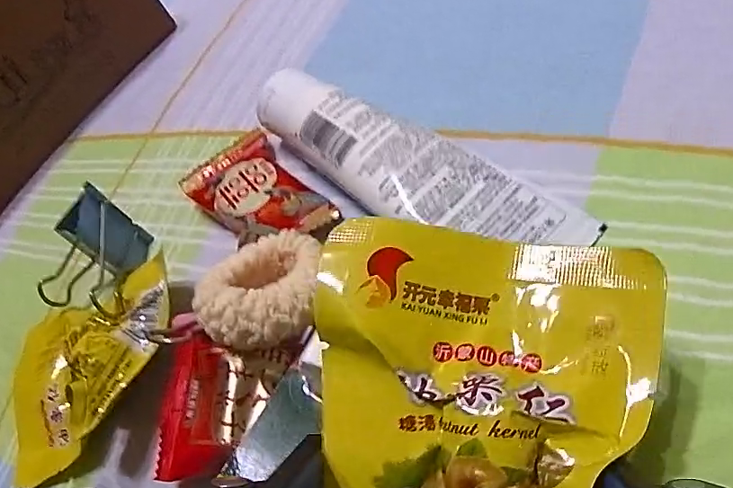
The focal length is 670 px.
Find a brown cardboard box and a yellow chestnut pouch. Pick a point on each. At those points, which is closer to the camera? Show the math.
Brown cardboard box: at (28, 17), depth ≈ 28.2 cm
Yellow chestnut pouch: at (487, 375), depth ≈ 13.0 cm
Comparison: 13.0 < 28.2
Answer: yellow chestnut pouch
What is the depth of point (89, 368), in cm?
21.9
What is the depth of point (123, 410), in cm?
23.2
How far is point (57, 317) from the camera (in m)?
0.264
